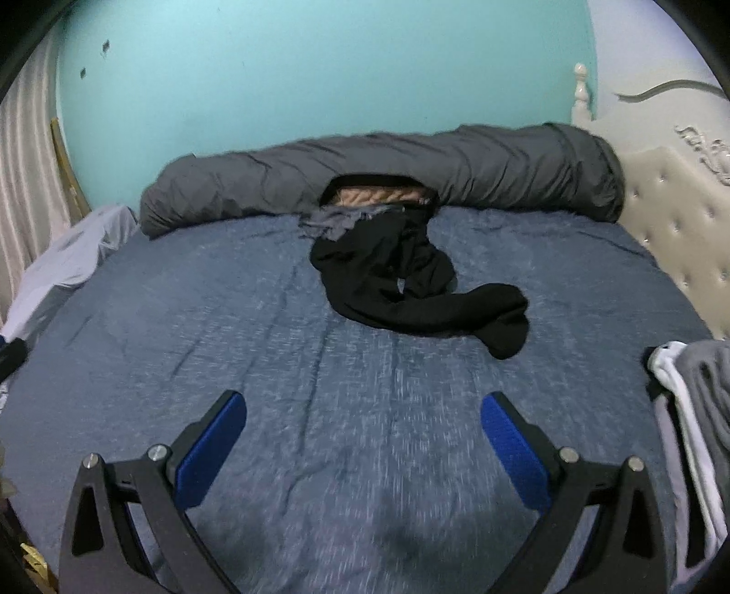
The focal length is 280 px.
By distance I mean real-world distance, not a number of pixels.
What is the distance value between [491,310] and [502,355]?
69 mm

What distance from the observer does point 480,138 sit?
0.717 metres

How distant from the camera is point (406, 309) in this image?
431 millimetres

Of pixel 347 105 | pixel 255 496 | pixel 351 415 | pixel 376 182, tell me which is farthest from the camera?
pixel 347 105

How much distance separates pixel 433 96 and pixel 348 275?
2.610ft

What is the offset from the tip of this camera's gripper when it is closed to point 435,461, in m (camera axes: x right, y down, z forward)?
(0.083, 0.134, 0.158)

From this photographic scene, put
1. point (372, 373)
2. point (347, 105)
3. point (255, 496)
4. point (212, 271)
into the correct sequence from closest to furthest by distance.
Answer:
point (255, 496)
point (372, 373)
point (212, 271)
point (347, 105)

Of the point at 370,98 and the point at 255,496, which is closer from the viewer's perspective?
the point at 255,496

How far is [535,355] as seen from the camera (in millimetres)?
371

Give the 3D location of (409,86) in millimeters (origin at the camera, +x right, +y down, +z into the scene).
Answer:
(165, -814, 748)

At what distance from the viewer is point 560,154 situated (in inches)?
22.68

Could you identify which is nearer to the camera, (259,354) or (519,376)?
(519,376)

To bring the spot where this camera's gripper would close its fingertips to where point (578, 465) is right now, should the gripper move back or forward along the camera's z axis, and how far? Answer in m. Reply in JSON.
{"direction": "back", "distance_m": 0.072}

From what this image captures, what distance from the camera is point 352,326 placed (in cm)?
45.9

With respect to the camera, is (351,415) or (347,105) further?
(347,105)

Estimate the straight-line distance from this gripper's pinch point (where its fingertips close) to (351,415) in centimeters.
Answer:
23.4

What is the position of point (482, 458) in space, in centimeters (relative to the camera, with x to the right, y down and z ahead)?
(14.1, 17.0, 28.0)

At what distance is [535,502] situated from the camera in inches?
2.46

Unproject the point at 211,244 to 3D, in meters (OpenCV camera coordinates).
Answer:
(-0.457, -0.208, 0.733)

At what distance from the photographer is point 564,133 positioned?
572mm

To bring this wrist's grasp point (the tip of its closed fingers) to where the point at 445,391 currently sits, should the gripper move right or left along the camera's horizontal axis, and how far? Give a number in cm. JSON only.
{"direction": "right", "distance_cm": 10.8}

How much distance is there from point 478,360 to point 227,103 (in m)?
1.255

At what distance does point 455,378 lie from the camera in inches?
14.47

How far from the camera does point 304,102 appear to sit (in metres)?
0.817

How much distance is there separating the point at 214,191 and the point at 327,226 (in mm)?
456

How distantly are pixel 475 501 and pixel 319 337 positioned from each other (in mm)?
328

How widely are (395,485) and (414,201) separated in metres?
0.670
